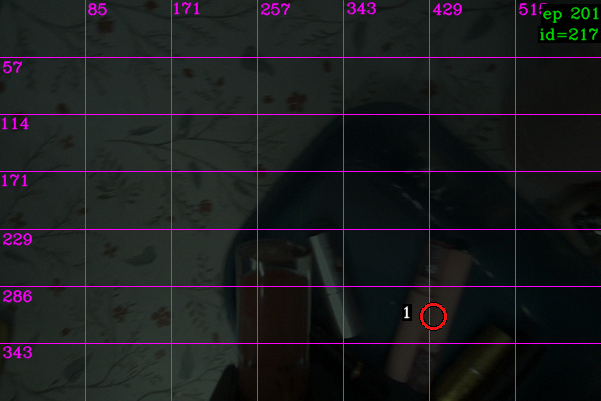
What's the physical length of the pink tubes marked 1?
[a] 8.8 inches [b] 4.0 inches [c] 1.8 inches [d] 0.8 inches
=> [b] 4.0 inches
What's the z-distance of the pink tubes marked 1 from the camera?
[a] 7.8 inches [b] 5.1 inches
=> [a] 7.8 inches
